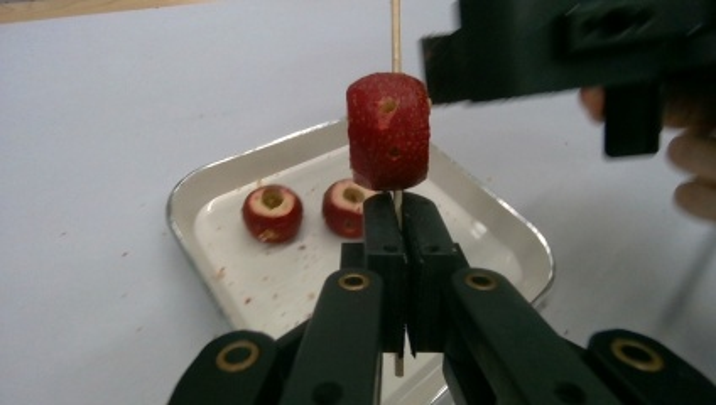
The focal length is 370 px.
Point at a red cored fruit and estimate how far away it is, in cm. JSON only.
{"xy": [272, 210], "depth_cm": 17.3}
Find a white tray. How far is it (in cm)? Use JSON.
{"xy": [262, 277], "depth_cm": 16.8}
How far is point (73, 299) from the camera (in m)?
0.152
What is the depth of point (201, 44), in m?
0.307
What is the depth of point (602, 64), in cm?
7.8
